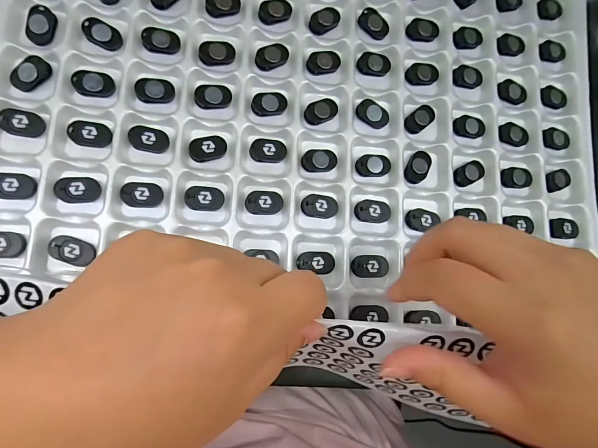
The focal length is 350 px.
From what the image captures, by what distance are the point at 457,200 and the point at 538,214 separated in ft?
0.245

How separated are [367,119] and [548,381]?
0.222 m

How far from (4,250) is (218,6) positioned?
0.244m

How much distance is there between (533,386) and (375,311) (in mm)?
137

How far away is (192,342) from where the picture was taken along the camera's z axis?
0.357 feet

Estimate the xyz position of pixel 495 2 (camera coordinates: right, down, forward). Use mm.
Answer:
(183, -207, 326)

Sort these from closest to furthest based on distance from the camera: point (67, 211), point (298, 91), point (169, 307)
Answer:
point (169, 307)
point (67, 211)
point (298, 91)

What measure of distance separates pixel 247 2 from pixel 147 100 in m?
0.118

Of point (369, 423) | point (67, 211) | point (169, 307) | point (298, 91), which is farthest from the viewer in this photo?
point (369, 423)

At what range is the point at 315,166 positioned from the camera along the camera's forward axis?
0.931ft

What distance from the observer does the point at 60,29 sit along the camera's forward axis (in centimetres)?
27.1

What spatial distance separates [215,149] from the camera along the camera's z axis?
274 mm

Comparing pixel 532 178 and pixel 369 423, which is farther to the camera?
pixel 369 423

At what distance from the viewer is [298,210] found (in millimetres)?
281

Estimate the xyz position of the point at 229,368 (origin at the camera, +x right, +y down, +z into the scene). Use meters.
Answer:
(-0.022, 0.045, 0.110)

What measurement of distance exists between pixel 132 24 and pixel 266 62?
0.351 ft

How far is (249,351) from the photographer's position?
0.368 ft

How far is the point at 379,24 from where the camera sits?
307 millimetres

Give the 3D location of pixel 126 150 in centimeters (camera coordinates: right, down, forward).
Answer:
(-13.1, -5.6, 26.5)

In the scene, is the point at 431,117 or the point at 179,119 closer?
the point at 179,119

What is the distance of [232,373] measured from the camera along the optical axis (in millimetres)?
111

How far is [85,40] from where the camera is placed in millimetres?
274

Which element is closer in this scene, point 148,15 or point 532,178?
point 148,15
